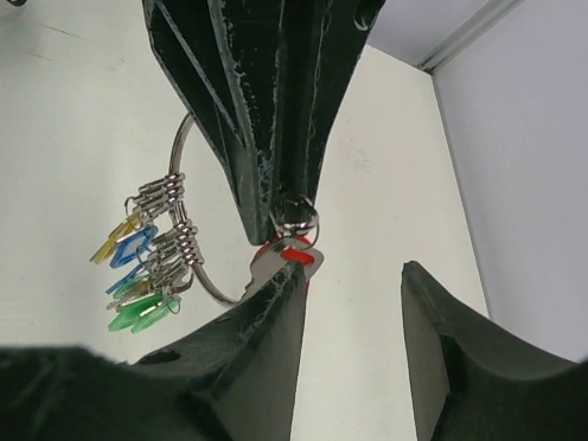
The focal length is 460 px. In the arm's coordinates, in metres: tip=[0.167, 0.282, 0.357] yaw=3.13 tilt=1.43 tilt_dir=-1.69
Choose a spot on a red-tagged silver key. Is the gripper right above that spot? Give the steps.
Red-tagged silver key: pixel (283, 250)
Where the gripper would land: (106, 394)
Gap right in the image: about -0.019 m, ignoring height (the point only appears right of the landing spot because of the viewpoint)
Gap up in the image: about 0.007 m
Image right, in the arm's axes = (cos(yaw), sin(yaw)) = (cos(3.13), sin(3.13)) = (-1.000, 0.012)
Image up, in the arm's axes = (-sin(yaw), cos(yaw)) = (-0.012, -1.000)
Move = gap right * image right + gap up * image up = -0.019 * (-1.000, 0.012) + 0.007 * (-0.012, -1.000) = (0.019, -0.007) m
Goal = tip + move = (0.167, 0.282) + (0.019, -0.007) = (0.186, 0.275) m
Length of the move = sqrt(0.019^2 + (-0.007)^2) = 0.02025 m
Lined up (within 0.02 m)? 0.02025 >= 0.02, so no
